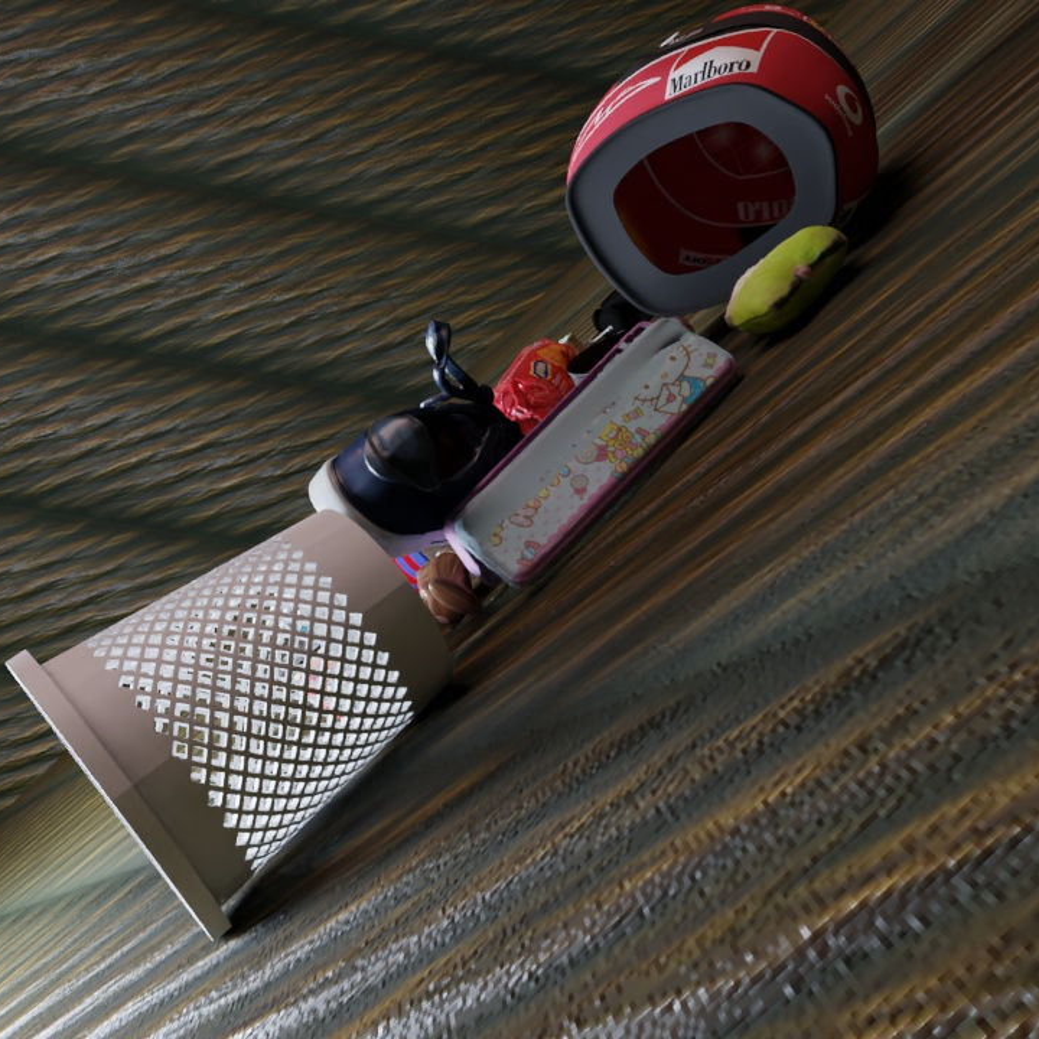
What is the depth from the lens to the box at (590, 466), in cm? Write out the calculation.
Edges: (472, 566), (702, 336)
Actual span across the view ~ 21.8 cm
Apparent span = sqrt((702 - 472)**2 + (566 - 336)**2) = 325 px
Focal length ~ 1320 px
Depth = focal length * actual span / apparent span = 1320 * 21.8 / 325 = 88.5 cm
